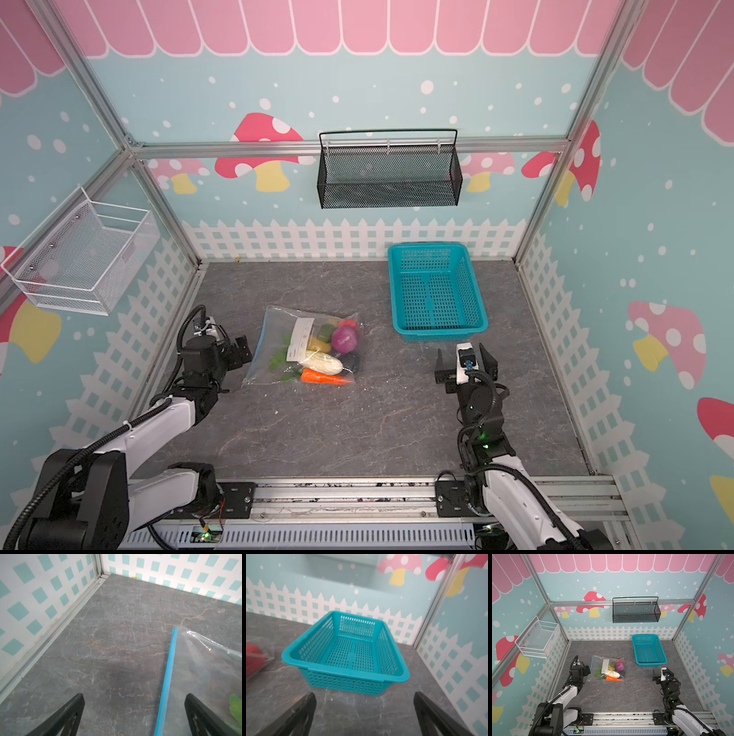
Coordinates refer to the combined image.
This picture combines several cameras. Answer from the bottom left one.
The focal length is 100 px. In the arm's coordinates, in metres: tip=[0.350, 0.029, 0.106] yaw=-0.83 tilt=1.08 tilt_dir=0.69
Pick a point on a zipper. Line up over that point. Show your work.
Zipper: pixel (167, 673)
Where the gripper would land: (128, 708)
Offset right in the picture ≈ 0.075 m
Offset up in the picture ≈ 0.053 m
Picture right, in the arm's axes = (cos(yaw), sin(yaw)) = (cos(-0.83), sin(-0.83)) = (0.675, -0.738)
Picture up, in the arm's axes = (-sin(yaw), cos(yaw)) = (0.738, 0.675)
Move = offset right · picture right + offset up · picture up = 0.075 · (0.675, -0.738) + 0.053 · (0.738, 0.675) = (0.090, -0.020) m
Goal = tip + move = (0.350, 0.029) + (0.090, -0.020) = (0.440, 0.009) m
Distance to move = √(0.090² + (-0.020)²) = 0.092 m
Already lined up (within 0.02 m)? 0.092 ≥ 0.02, so no
